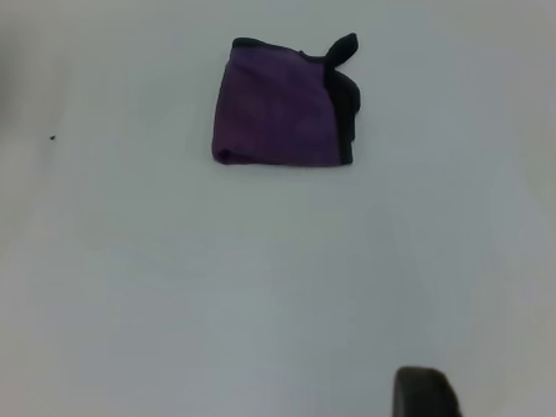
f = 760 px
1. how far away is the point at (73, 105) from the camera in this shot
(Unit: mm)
about 620 millimetres
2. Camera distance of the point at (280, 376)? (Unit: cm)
about 49.9 centimetres
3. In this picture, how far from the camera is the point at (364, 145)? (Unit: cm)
about 60.6 centimetres
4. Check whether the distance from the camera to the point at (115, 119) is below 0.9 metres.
yes
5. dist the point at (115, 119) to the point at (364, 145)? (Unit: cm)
about 20.1 centimetres
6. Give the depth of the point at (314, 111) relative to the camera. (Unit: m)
about 0.602 metres
